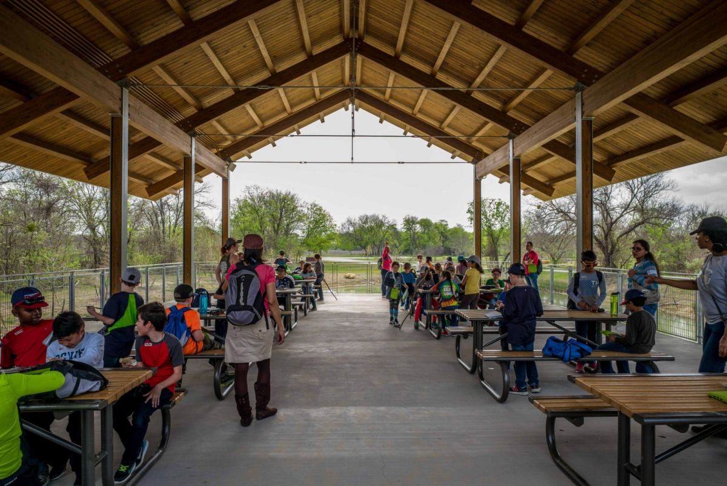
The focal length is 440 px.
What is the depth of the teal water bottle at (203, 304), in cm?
650.0
